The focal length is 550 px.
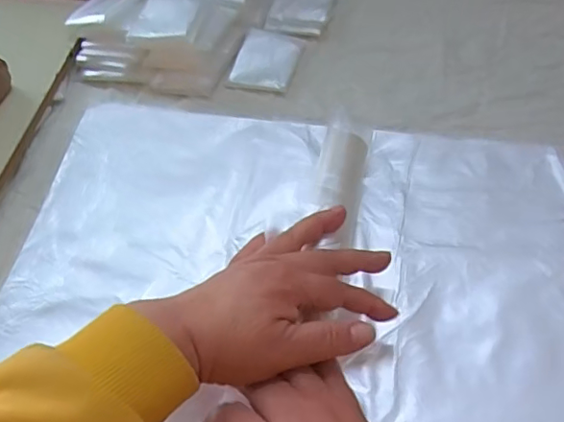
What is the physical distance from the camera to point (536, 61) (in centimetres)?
56.7

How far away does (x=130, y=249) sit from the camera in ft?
1.467

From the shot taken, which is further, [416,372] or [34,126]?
[34,126]

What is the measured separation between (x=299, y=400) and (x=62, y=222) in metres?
0.267

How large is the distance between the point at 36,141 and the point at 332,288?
0.324m

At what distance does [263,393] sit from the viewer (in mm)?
323

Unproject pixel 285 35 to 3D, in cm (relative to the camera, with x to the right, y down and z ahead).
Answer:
(0.4, -18.7, 58.8)

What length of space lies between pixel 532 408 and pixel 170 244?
287 mm

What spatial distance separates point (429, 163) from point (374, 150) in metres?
0.049

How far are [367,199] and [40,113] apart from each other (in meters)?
0.320

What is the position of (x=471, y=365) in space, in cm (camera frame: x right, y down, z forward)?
(13.1, 10.8, 39.1)

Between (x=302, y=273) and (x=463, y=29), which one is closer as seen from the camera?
(x=302, y=273)

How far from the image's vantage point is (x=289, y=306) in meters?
0.338

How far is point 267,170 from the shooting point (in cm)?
48.6

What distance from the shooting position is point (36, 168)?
494 mm

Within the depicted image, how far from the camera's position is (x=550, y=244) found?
44.2 cm

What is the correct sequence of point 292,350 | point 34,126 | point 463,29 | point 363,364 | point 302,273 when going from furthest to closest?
point 463,29, point 34,126, point 363,364, point 302,273, point 292,350

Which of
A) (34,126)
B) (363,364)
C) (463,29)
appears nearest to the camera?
(363,364)

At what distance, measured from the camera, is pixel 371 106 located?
0.531 metres

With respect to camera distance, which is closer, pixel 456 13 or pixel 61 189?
pixel 61 189

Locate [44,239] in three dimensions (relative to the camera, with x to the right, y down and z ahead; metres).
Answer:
(-0.200, 0.024, 0.456)

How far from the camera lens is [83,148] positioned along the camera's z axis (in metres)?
0.506

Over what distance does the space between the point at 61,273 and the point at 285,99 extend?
26.5cm
